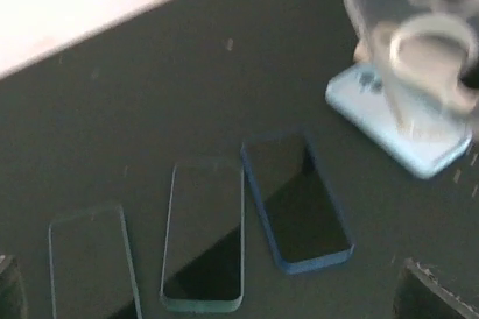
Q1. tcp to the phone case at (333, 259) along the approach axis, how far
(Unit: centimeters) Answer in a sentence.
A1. Counting only the direction the gripper points, the phone case at (333, 259) is ahead of the jaw tips by 24.8 centimeters.

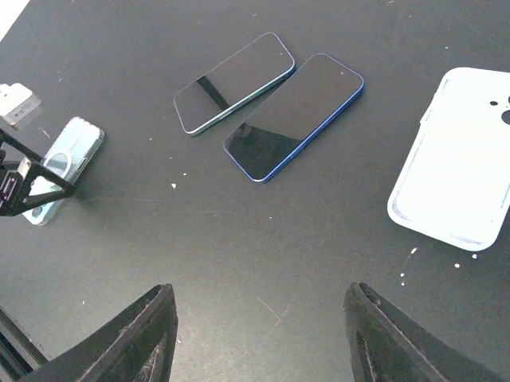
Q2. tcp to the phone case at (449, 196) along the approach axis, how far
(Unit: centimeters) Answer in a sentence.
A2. Counting only the direction the gripper points, the phone case at (449, 196) is ahead of the jaw tips by 14.9 centimeters.

